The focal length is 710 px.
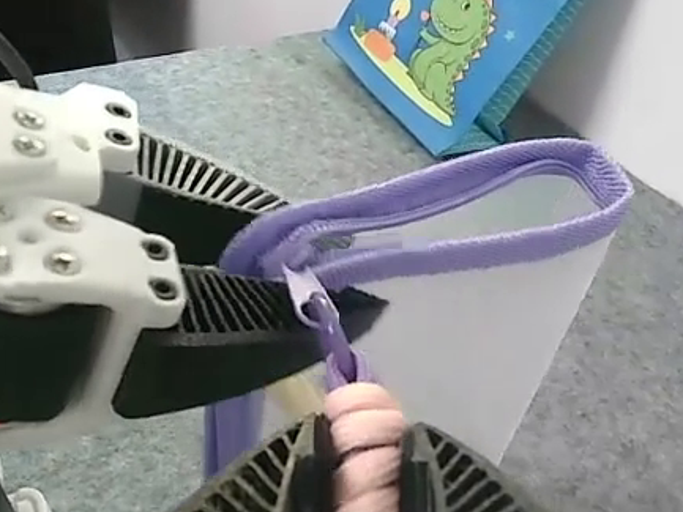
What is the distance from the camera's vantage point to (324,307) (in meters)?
0.178

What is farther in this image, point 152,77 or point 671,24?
point 152,77

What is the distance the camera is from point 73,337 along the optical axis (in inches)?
5.52

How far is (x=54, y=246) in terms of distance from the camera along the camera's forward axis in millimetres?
137

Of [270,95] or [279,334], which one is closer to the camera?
[279,334]

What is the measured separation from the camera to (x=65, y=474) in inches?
14.11

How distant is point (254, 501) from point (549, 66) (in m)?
0.613

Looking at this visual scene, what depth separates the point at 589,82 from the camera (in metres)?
0.612

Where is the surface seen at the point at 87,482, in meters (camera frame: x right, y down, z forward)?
(-0.123, 0.111, 0.356)

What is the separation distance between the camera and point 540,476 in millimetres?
368

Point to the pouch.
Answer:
(481, 301)

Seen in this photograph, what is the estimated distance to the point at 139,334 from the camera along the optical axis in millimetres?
145

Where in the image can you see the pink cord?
(365, 434)

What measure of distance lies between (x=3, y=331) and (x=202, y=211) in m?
0.070

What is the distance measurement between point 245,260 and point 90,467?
8.88 inches

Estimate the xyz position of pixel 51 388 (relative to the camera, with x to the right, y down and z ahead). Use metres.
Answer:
(-0.056, 0.026, 0.145)

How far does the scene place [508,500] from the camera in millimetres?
102

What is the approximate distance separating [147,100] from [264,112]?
9.5 centimetres

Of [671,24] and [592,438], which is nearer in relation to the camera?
[592,438]
